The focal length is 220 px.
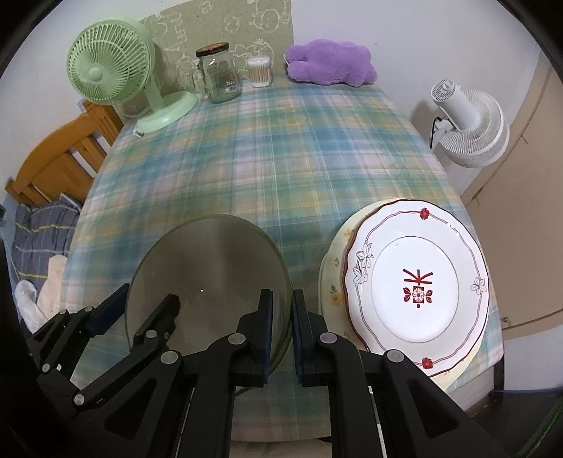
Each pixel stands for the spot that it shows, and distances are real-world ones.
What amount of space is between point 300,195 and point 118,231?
0.28m

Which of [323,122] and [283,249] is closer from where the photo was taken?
[283,249]

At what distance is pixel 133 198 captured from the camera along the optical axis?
0.30 metres

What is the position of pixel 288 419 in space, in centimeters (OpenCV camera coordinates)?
(0.9, 17.7, 16.2)

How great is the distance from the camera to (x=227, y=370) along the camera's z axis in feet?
0.20

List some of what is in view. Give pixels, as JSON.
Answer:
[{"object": "bowl", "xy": [211, 278]}]

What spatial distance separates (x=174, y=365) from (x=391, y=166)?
0.35 m

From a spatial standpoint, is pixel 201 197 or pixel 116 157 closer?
pixel 201 197

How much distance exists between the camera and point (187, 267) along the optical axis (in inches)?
5.94

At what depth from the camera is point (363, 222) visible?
0.19 m

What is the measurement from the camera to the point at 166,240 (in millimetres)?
143

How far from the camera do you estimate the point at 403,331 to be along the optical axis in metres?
0.17

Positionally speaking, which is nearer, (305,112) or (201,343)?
(201,343)

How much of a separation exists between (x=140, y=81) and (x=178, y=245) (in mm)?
385

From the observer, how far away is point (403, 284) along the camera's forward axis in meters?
0.19

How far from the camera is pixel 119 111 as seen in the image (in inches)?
17.39

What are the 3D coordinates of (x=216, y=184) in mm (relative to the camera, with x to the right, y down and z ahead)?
(-90, -81, 292)

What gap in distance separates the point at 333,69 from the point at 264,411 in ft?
2.04
